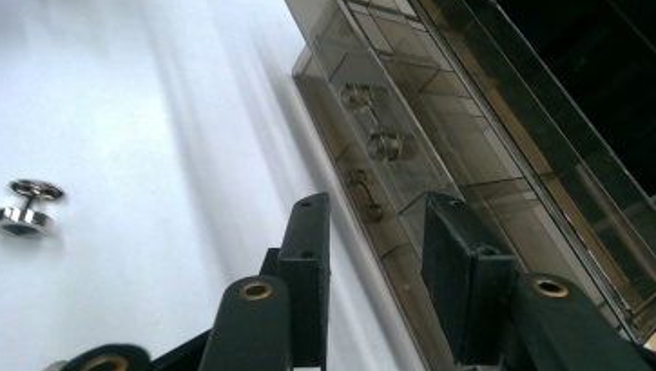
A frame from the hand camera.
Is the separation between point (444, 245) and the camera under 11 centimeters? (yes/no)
yes

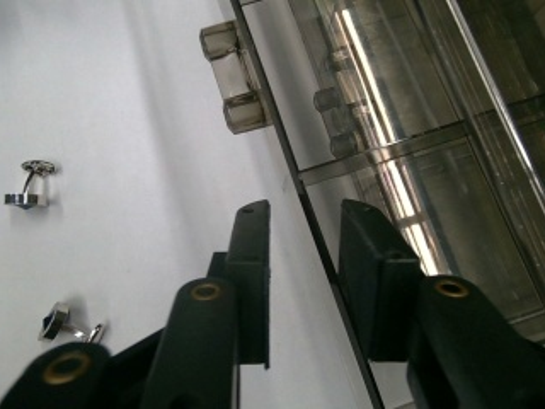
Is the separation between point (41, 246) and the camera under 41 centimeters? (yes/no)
yes

